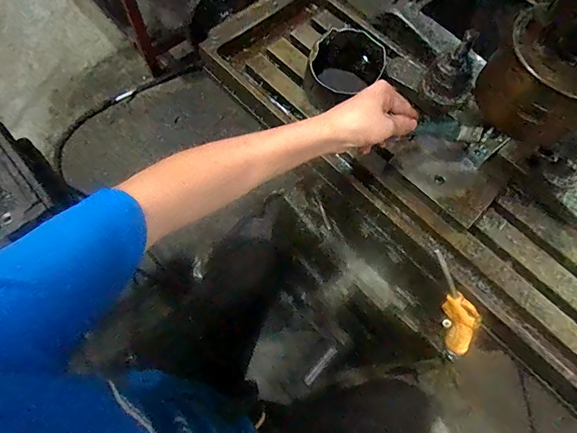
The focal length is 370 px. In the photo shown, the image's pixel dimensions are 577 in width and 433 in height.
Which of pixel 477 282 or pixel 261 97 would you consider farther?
pixel 261 97

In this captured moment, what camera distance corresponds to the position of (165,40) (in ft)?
5.250

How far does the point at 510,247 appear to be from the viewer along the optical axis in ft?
1.544

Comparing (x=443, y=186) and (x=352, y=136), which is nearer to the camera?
(x=352, y=136)

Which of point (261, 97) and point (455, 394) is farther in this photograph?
point (455, 394)

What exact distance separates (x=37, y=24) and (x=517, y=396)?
302.1 centimetres

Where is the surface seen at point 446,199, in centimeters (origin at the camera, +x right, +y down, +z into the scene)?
(20.1, -2.1, 47.0)

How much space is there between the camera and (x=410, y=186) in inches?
19.18

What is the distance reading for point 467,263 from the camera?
47.6 cm

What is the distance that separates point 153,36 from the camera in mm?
1560

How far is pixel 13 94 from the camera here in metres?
1.492

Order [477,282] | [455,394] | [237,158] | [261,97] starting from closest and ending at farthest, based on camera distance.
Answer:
[237,158]
[477,282]
[261,97]
[455,394]

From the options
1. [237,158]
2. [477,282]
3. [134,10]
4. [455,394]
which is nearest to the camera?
[237,158]

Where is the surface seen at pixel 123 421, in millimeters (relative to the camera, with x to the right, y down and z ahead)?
(-122, 150, 267)

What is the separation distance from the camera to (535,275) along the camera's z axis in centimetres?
46.1

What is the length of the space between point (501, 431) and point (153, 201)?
135.9cm

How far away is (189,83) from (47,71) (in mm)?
678

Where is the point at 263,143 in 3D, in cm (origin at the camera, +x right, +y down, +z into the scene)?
(-2.5, -7.3, 36.4)

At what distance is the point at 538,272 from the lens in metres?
0.461

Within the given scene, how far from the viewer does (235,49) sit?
23.46 inches

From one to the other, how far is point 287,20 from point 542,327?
59.6 cm

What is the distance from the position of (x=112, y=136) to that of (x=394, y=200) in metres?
1.507

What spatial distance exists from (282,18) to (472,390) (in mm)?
1237
